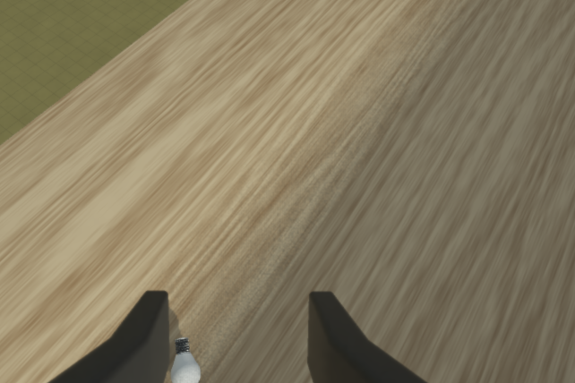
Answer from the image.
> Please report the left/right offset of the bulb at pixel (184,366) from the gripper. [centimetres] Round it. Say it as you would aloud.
Five centimetres left
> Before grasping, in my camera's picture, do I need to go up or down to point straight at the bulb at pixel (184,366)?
Down
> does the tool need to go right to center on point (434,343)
Yes
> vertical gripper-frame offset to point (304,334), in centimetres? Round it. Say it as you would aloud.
Fifteen centimetres down
